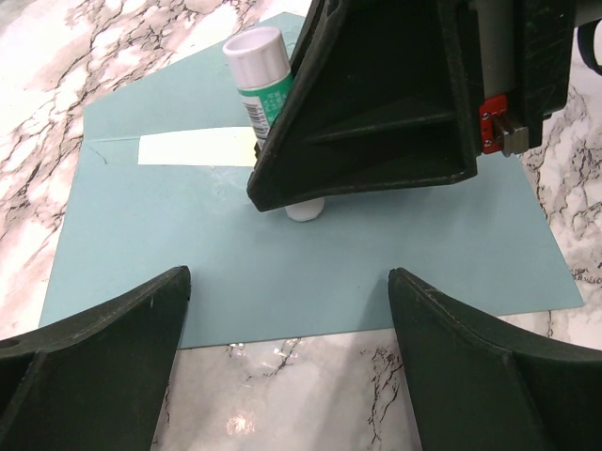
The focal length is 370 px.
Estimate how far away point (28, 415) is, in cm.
6.3
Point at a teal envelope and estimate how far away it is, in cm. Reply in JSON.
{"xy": [275, 277], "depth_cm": 15.5}
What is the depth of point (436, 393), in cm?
9.8
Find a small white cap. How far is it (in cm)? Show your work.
Location: (256, 52)
Edge pixels: (230, 67), (285, 48)
Apparent size = sqrt((285 - 230)^2 + (67 - 48)^2) = 58 px
True size ≈ 1.8 cm
Depth = focal length * true size / apparent size = 370 * 1.8 / 58 = 11.5 cm
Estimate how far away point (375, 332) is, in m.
0.145
